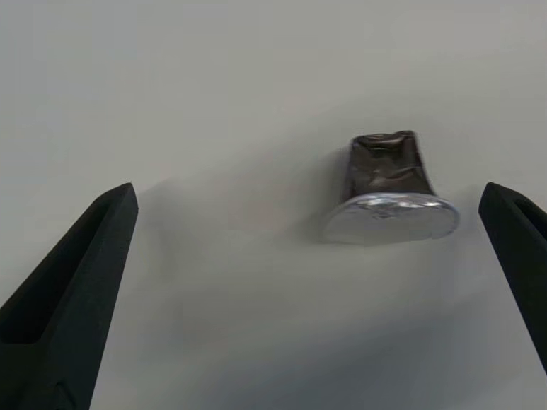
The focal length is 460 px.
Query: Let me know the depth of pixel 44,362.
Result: ~0.069 m
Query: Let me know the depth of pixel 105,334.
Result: ~0.095 m
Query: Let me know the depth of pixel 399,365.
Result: ~0.143 m
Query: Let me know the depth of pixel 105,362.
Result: ~0.150 m
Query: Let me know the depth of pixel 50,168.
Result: ~0.149 m
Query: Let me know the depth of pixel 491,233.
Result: ~0.116 m
